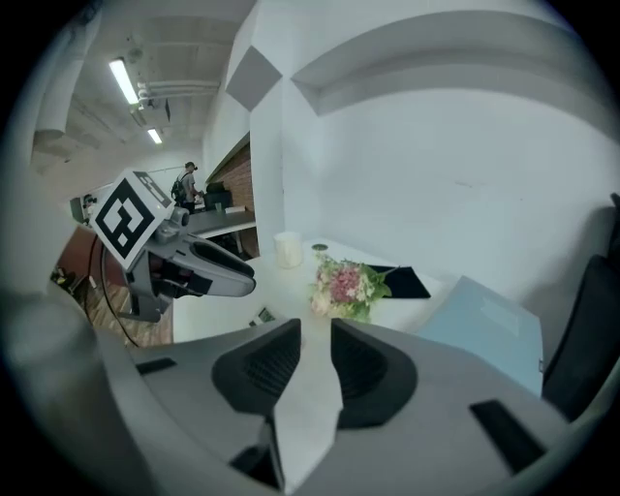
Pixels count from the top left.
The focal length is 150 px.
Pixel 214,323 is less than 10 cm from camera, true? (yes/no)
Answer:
No.
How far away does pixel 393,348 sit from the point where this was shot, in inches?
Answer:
2.4 in.
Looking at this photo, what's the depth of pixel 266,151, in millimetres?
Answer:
621 mm.
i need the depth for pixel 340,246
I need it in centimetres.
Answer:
60.4 cm.
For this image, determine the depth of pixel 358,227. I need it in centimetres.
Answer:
57.8 cm.
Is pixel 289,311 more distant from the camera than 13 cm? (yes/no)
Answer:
Yes.
